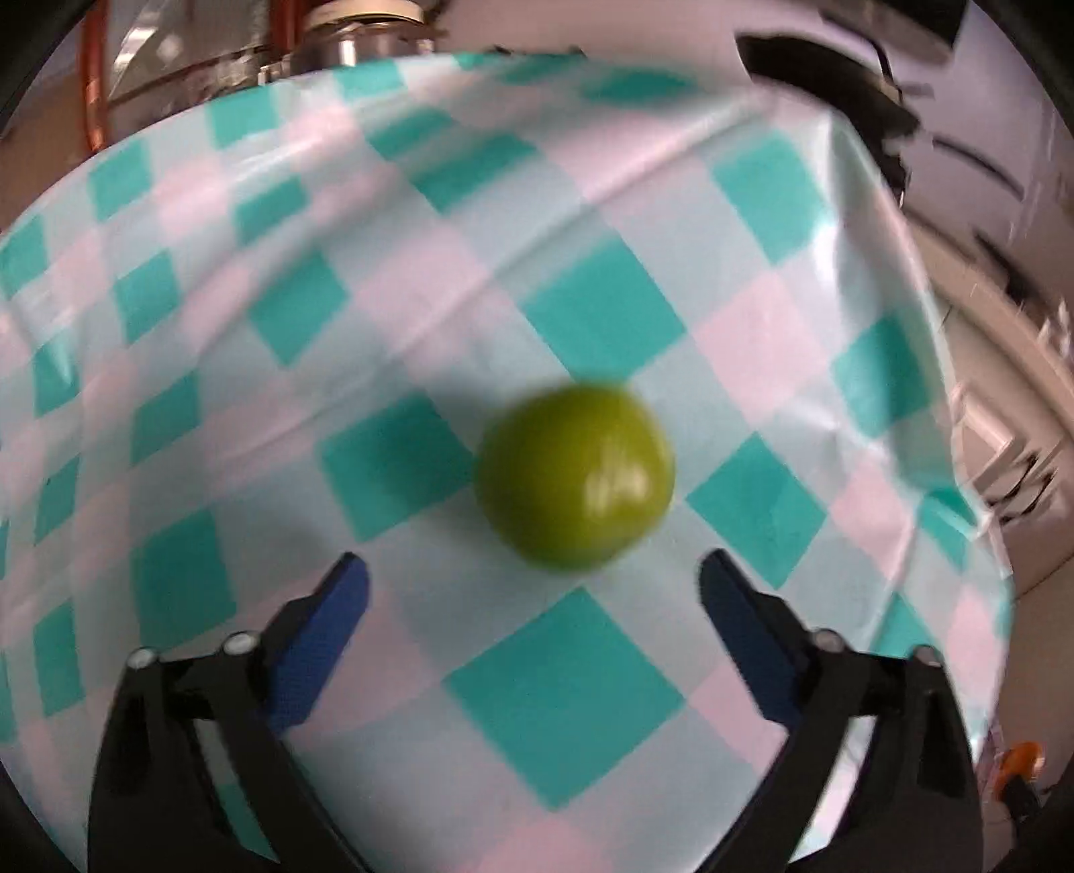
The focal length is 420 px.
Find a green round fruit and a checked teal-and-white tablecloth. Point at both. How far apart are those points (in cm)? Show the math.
Green round fruit: pixel (576, 476), depth ≈ 10.7 cm
Checked teal-and-white tablecloth: pixel (578, 692), depth ≈ 11.2 cm
Difference in the image plane ≈ 6.9 cm
Depth difference = 11.2 − 10.7 = 0.5 cm
Straight-line distance = √(difference in the image plane² + depth difference²) = √(6.9² + 0.5²) = 6.9 cm
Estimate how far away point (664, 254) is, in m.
0.165
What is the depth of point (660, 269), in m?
0.168
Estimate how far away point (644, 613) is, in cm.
13.0
